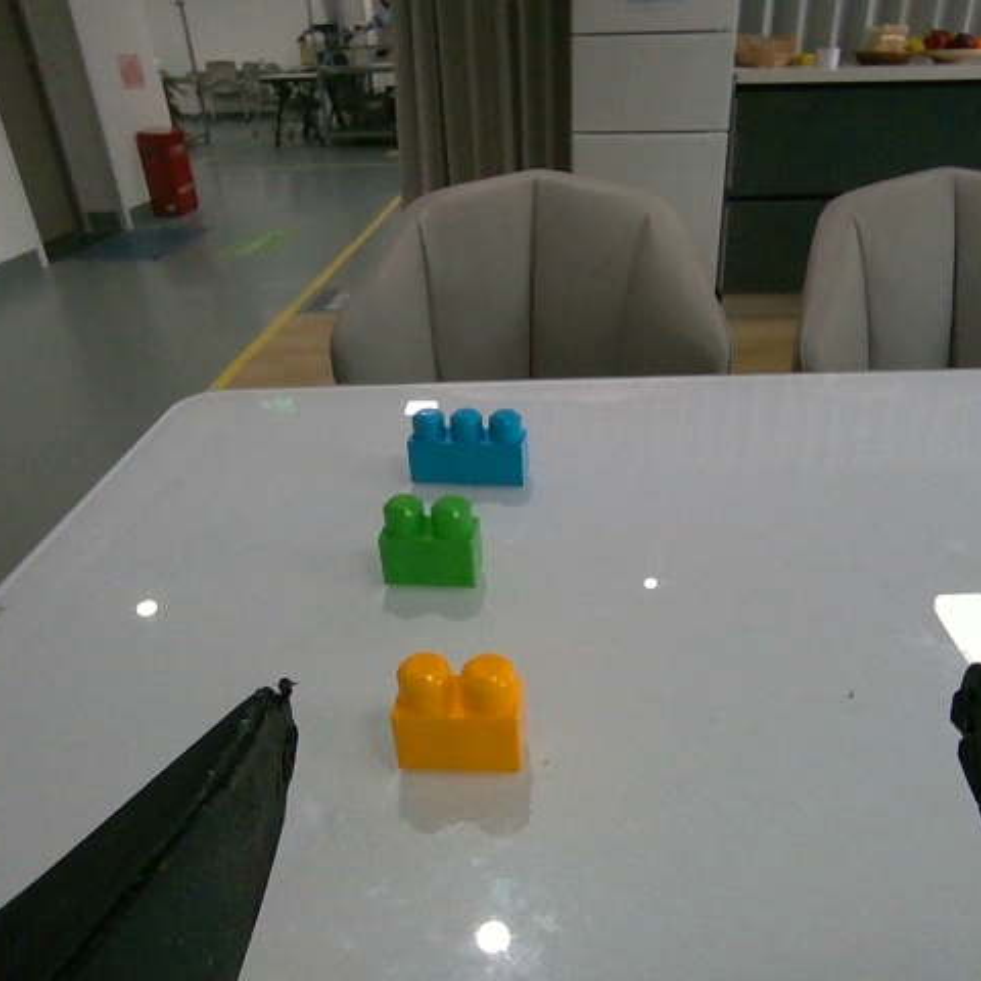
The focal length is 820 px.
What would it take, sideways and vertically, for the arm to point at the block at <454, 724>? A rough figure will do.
5 cm to the left, 23 cm down
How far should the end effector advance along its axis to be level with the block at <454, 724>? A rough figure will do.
22 cm
